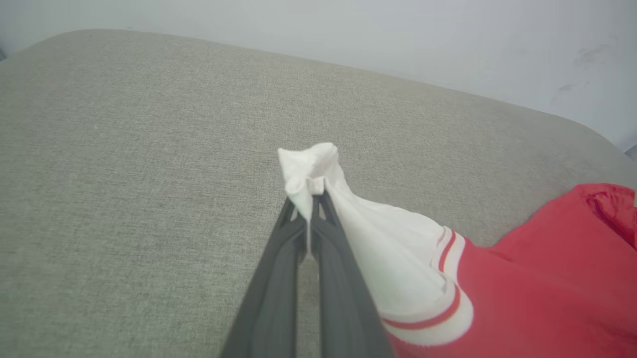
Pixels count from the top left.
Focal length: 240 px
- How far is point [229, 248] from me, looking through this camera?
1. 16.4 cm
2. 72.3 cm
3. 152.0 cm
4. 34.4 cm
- 1
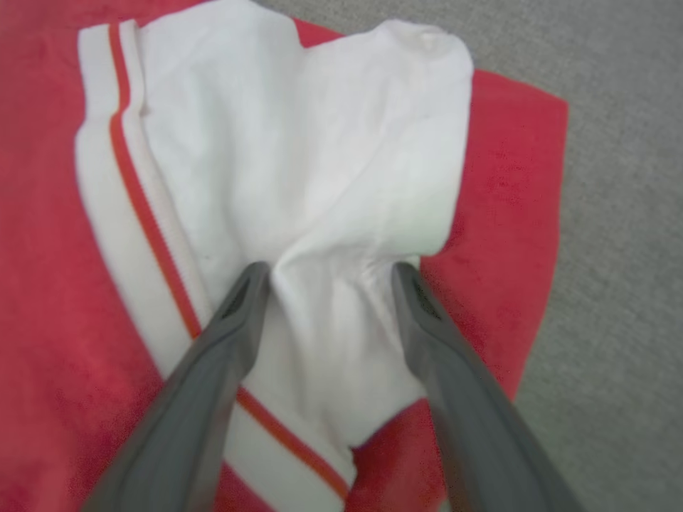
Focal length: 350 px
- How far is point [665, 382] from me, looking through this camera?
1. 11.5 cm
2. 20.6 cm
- 1
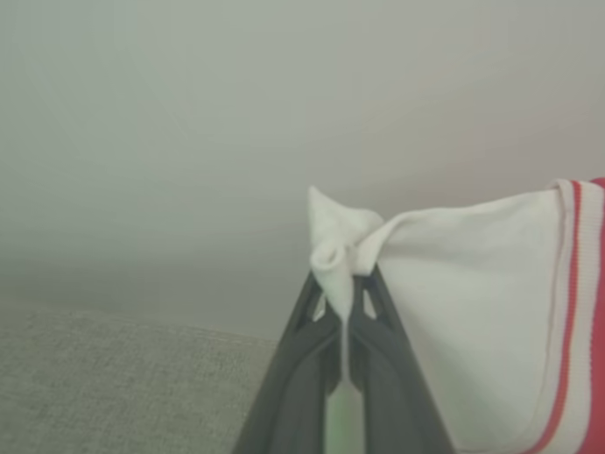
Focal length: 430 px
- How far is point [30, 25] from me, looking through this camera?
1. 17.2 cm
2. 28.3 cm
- 2
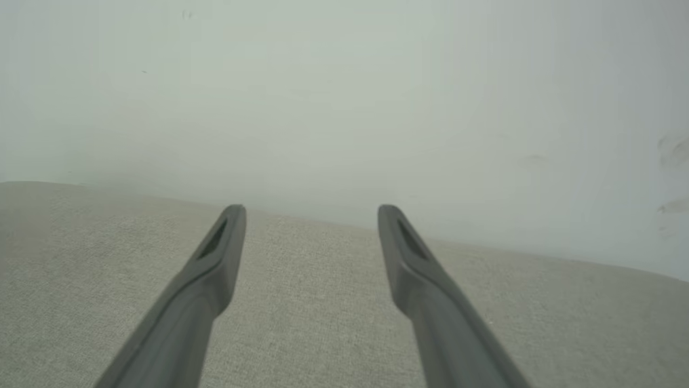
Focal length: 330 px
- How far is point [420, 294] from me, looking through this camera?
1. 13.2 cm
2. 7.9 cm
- 2
